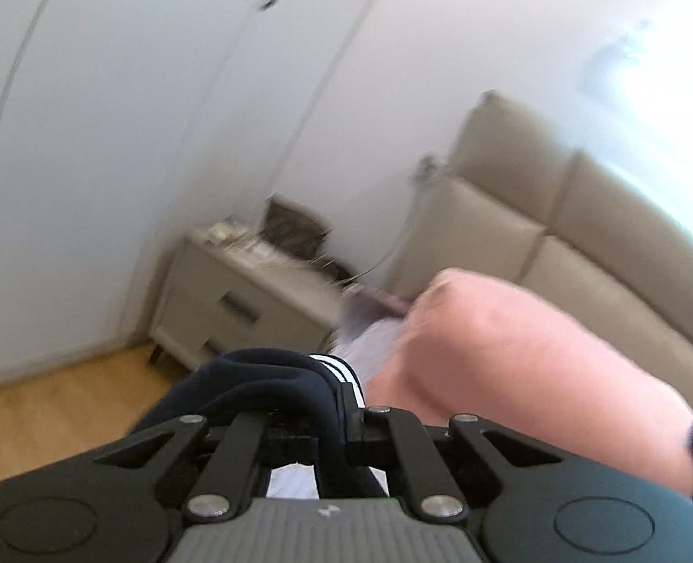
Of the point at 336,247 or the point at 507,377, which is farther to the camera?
the point at 336,247

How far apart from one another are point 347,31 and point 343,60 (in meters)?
0.111

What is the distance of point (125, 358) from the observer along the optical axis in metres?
1.184

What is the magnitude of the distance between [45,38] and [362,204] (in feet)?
3.500

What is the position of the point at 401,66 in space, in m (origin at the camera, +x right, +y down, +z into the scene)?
(0.189, -0.710, 1.164)

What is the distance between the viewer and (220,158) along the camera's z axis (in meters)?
1.078

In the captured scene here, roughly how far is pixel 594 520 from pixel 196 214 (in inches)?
48.40

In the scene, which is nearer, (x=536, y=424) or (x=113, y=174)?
(x=536, y=424)

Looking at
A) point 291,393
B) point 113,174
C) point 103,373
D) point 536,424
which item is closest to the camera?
point 291,393

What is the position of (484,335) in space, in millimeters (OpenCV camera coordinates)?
(154, 59, 419)

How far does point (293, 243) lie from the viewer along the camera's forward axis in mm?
1411

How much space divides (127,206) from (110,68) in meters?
0.371

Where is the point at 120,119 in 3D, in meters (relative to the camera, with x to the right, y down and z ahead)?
(-0.484, -0.358, 0.705)

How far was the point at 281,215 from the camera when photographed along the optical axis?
140.7cm

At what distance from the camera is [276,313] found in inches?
42.83

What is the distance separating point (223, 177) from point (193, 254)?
0.824 ft

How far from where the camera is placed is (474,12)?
41.01 inches

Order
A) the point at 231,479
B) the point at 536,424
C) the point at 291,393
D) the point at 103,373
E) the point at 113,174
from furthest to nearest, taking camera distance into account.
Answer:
the point at 103,373 → the point at 113,174 → the point at 536,424 → the point at 291,393 → the point at 231,479

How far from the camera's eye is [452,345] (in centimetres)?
43.0

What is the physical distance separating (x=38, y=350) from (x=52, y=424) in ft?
0.679

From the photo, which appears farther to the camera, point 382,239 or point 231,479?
point 382,239

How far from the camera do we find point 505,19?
1018mm

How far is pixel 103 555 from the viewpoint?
0.039m
